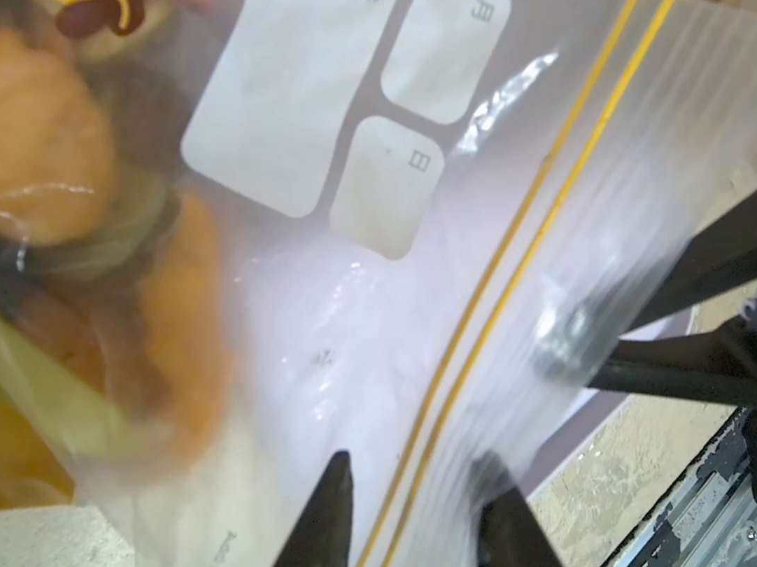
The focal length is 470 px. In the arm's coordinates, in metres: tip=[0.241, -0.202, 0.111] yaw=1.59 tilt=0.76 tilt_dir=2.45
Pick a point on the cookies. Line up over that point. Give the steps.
Cookies: pixel (14, 149)
Going straight down, the gripper lands at: (278, 378)
Error right in the picture ≈ -0.070 m
Error up in the picture ≈ 0.061 m
Picture right, in the arm's axes = (cos(yaw), sin(yaw)) = (cos(1.59), sin(1.59)) = (-0.019, 1.000)
Picture up, in the arm's axes = (-sin(yaw), cos(yaw)) = (-1.000, -0.019)
Move = error right × picture right + error up × picture up = -0.070 × (-0.019, 1.000) + 0.061 × (-1.000, -0.019) = (-0.060, -0.071) m
New position = tip + move = (0.241, -0.202) + (-0.060, -0.071) = (0.181, -0.273) m
Length of the move = √((-0.060)² + (-0.071)²) = 0.093 m
Lined up before moving (within 0.02 m)? 0.093 ≥ 0.02, so no
